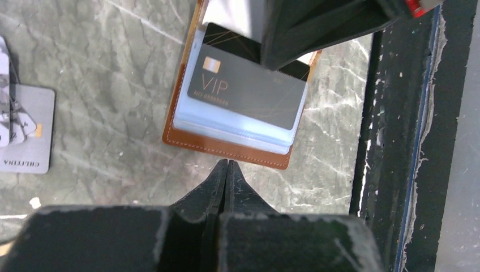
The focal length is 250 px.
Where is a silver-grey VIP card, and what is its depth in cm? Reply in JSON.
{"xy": [25, 156], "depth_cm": 15.1}
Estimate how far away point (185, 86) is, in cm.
16.6
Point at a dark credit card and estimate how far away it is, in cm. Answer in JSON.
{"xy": [258, 93], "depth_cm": 18.1}
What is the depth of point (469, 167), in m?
0.278
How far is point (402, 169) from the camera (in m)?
0.251
